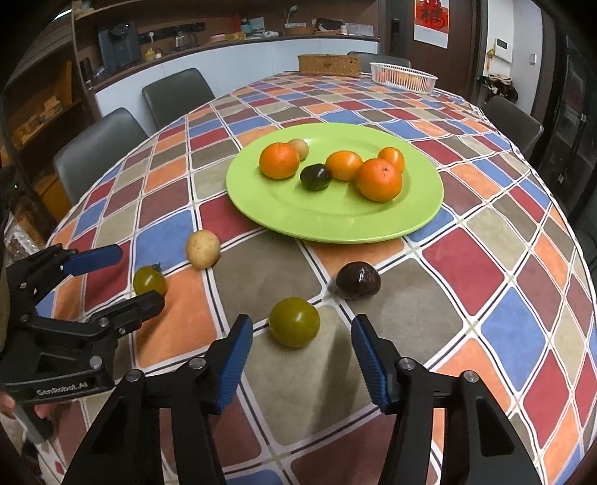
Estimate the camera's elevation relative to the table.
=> 5.3 inches
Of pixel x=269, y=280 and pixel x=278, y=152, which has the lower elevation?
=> pixel x=269, y=280
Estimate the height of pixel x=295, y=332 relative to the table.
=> 0.8 inches
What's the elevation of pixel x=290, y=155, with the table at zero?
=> 1.2 inches
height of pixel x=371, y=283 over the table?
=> 0.7 inches
